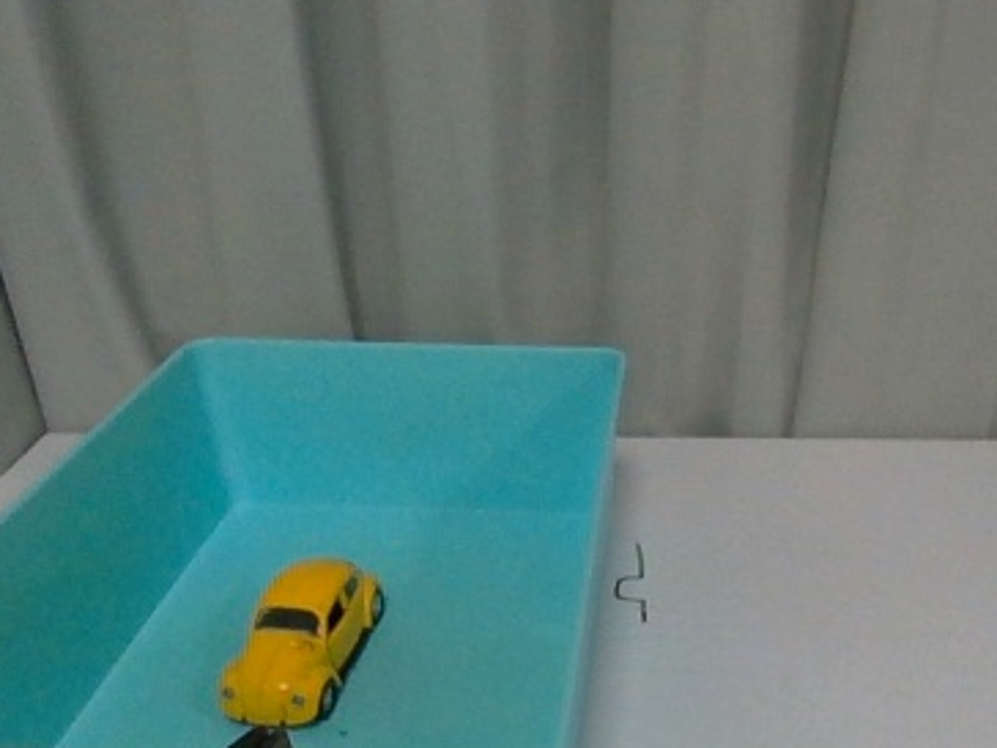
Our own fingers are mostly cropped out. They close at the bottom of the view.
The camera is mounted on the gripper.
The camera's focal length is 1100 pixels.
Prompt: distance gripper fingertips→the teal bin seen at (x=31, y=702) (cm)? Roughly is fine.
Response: 42 cm.

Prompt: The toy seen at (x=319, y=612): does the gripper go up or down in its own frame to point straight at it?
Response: Down.

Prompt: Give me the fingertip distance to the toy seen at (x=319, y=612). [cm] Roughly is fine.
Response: 38 cm.

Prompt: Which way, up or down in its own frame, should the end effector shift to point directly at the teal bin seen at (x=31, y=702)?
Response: Down.

